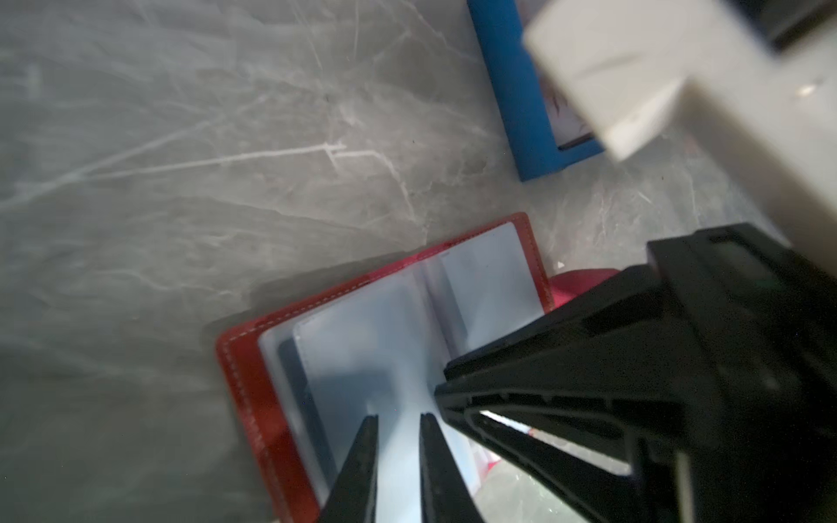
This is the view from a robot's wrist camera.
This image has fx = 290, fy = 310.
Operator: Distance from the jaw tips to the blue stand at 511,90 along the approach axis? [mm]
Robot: 128mm
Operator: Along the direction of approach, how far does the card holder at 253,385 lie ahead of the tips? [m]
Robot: 0.011m
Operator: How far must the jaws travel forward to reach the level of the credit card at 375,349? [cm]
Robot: 3.0cm
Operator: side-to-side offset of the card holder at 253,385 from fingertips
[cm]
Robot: left 5.0cm
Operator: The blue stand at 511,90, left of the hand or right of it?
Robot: right
